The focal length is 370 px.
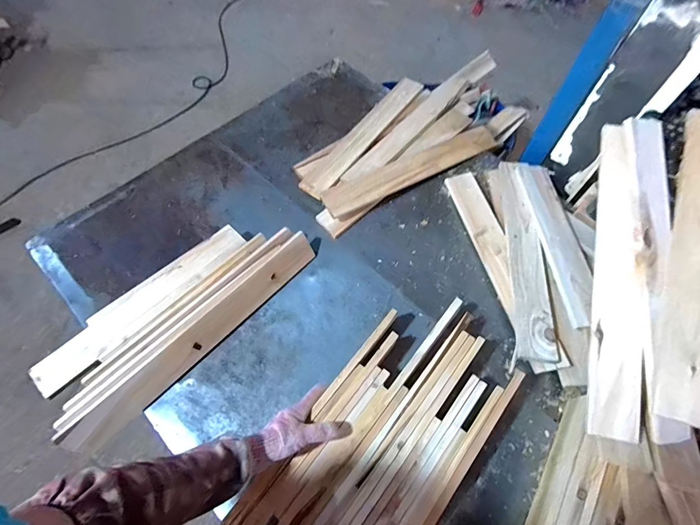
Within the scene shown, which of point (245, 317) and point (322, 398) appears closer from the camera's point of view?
point (322, 398)

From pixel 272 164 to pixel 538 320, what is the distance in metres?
0.725

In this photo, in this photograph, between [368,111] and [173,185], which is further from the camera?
[368,111]

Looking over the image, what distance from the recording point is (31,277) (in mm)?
1544

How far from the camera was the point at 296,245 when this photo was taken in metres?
0.791

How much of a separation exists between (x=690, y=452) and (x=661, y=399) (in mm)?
101

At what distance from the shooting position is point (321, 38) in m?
2.200

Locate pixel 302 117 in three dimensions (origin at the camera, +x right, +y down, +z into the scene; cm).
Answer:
(-13.4, -40.7, 104.4)

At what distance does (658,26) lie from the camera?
0.611 meters

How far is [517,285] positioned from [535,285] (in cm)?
3.5

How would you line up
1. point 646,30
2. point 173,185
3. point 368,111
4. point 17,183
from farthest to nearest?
point 17,183 → point 368,111 → point 173,185 → point 646,30

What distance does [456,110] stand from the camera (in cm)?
101.4

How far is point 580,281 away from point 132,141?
1984mm

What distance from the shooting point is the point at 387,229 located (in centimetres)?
87.6

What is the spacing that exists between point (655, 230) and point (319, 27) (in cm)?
226.8

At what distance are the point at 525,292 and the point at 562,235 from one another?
0.169 metres

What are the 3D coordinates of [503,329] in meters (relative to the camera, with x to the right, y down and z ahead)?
(0.315, 0.138, 0.767)

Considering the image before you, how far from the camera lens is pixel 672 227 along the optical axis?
590 mm

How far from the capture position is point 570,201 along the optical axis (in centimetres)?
90.7

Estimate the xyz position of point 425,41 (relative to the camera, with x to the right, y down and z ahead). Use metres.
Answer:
(0.478, -1.392, 2.348)

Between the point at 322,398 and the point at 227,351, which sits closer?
the point at 322,398

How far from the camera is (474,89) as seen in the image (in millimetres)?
1412

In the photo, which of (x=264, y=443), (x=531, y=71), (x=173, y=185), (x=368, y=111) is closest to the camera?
(x=264, y=443)
